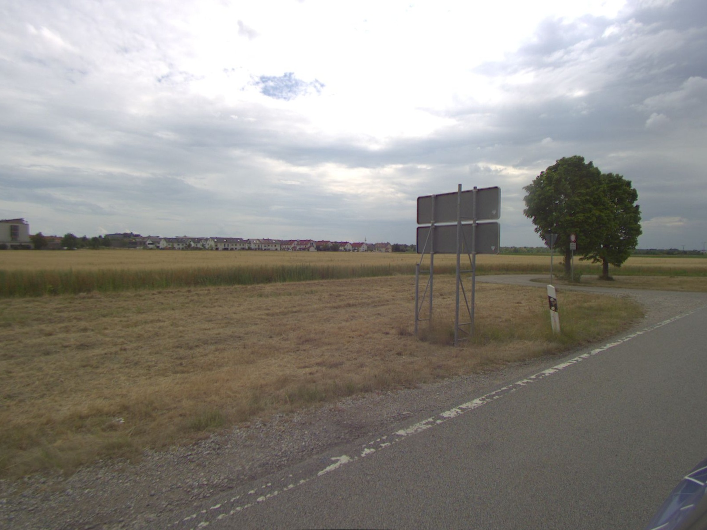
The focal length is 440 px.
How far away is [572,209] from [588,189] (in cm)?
185

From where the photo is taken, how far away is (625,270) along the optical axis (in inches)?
1681

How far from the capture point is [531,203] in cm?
3015

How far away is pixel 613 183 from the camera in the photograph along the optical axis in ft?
112

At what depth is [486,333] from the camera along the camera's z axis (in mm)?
8793

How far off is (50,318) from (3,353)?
3883mm

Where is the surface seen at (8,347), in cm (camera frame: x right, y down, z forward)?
(-581, 133, 730)

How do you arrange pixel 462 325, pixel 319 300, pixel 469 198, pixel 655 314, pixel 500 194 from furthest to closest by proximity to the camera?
pixel 319 300
pixel 655 314
pixel 462 325
pixel 469 198
pixel 500 194

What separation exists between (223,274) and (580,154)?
2454 centimetres

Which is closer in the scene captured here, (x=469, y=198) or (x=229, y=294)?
(x=469, y=198)

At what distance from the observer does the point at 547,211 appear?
32.5 m

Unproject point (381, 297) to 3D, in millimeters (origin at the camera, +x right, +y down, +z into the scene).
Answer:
(986, 1111, 15780)

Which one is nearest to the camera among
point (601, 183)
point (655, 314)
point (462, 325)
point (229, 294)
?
point (462, 325)

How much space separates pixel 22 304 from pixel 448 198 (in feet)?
38.8

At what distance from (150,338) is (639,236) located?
1477 inches

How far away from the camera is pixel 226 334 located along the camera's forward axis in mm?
8897

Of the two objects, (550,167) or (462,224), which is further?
(550,167)

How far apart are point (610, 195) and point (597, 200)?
13.9ft

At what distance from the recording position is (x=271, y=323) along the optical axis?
10.3m

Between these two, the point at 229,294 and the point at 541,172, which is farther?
the point at 541,172

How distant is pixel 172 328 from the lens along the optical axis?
9.25m

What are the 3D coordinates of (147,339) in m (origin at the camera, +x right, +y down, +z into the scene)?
(-3.95, 1.37, 8.35)

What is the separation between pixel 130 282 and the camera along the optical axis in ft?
58.9
